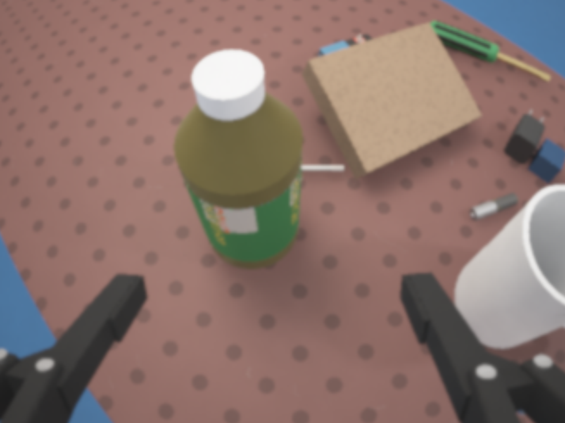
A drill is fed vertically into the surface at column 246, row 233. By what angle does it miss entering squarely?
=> 90 degrees
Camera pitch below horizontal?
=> 62 degrees
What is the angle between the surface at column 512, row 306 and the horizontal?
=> 90 degrees
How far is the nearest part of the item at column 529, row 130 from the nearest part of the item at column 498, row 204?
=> 3.9 cm
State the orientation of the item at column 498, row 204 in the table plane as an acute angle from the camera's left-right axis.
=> 17 degrees
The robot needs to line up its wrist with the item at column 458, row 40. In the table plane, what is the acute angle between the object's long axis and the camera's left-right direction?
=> 27 degrees
